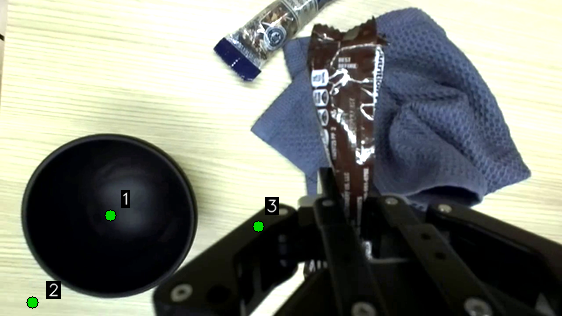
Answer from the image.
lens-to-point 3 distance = 11 centimetres
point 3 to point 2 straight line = 31 centimetres
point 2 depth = 30 centimetres
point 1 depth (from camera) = 28 centimetres
